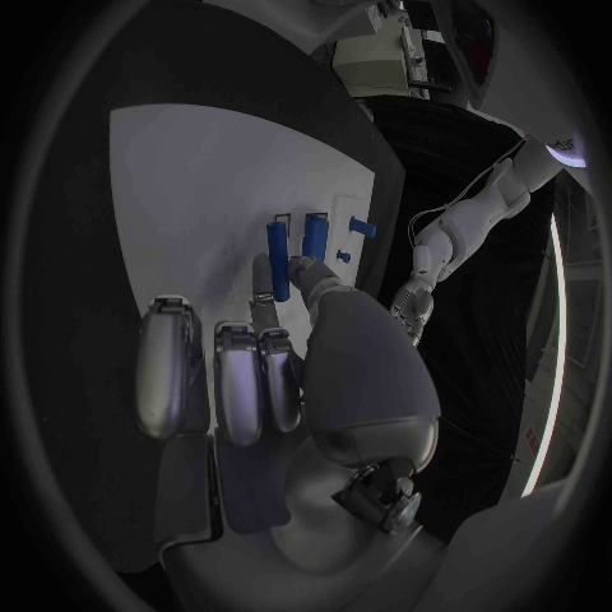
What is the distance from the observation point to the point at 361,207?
0.294 m

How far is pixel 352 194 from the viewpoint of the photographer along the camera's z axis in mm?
256

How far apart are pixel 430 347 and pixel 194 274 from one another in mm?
1095

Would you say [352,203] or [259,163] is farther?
[352,203]

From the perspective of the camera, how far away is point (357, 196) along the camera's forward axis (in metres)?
0.272

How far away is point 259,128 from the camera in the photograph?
0.111 meters

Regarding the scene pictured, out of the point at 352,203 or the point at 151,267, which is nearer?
the point at 151,267

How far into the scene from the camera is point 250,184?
0.125 m

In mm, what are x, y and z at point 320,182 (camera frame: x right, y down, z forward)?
(23, -119, 189)

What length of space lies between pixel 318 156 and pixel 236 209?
0.381ft

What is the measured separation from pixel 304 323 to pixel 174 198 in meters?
0.207

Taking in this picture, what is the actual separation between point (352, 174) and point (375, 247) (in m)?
0.250

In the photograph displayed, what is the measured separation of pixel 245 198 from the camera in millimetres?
126

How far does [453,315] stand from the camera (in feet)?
2.363

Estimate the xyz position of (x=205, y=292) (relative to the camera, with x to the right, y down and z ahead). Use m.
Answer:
(-0.077, -0.008, 0.126)

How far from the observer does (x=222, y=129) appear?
0.091 m

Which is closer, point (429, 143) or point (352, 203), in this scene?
point (352, 203)

